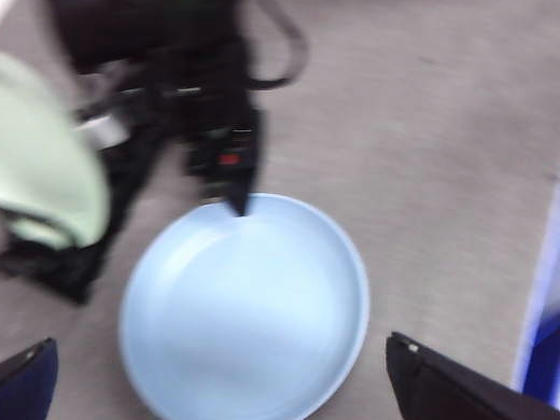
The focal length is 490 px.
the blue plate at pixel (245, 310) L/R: Right
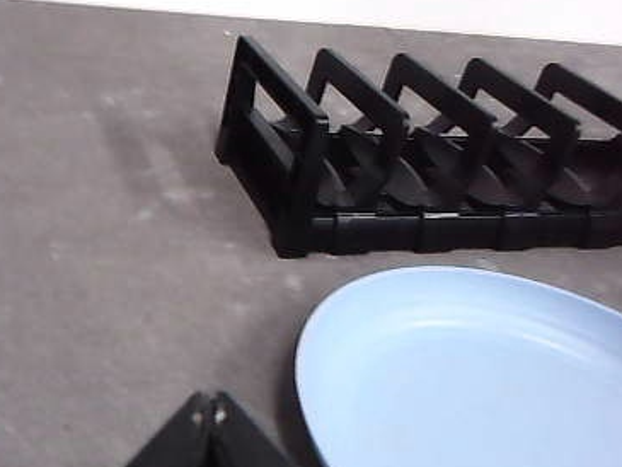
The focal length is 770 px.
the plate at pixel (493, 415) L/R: Right
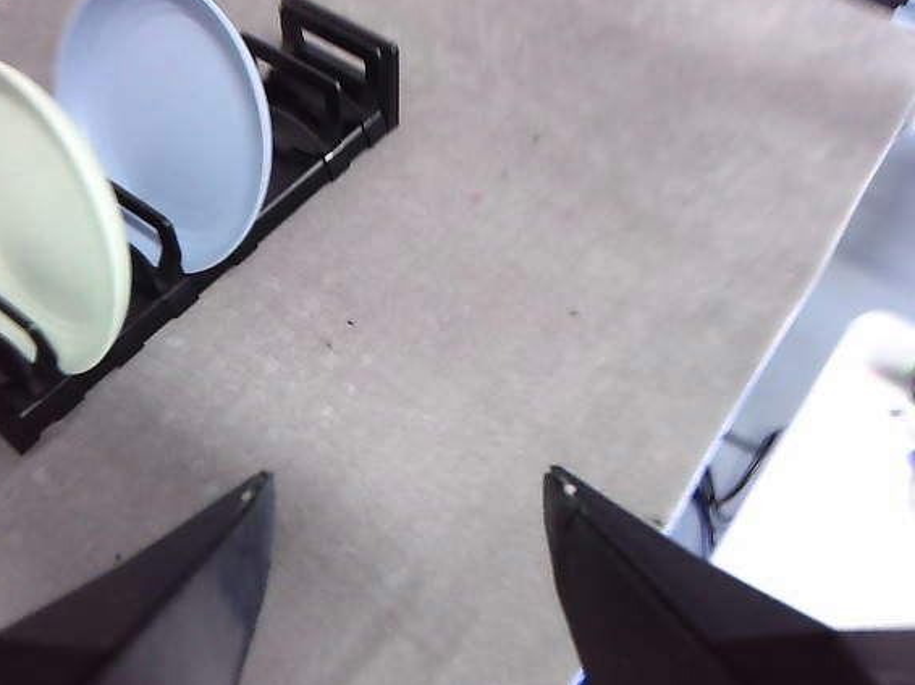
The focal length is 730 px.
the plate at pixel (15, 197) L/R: Left
